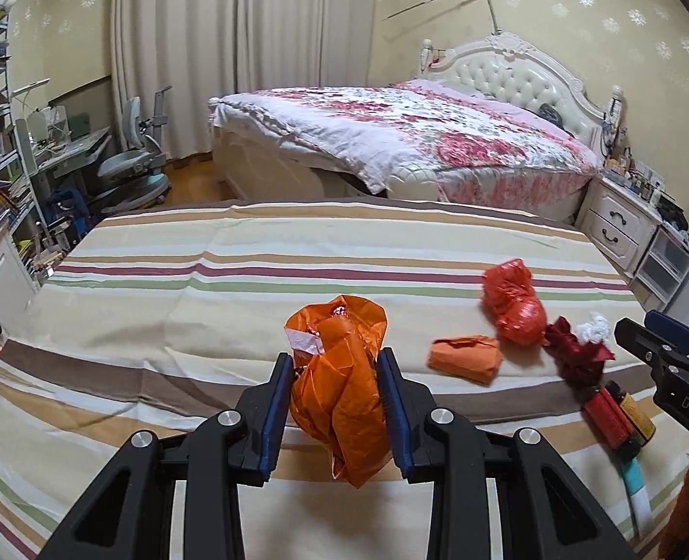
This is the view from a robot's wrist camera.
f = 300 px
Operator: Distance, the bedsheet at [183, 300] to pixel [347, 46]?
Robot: around 124.3 inches
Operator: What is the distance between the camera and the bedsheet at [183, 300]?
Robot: around 9.0 inches
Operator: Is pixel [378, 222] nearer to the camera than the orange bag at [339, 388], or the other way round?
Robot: the orange bag at [339, 388]
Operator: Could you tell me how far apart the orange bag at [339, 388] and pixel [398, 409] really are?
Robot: around 1.0 inches
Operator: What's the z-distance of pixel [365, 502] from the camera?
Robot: around 5.0 inches
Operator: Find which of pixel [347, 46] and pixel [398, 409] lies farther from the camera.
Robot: pixel [347, 46]
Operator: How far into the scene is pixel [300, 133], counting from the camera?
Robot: around 28.1 inches
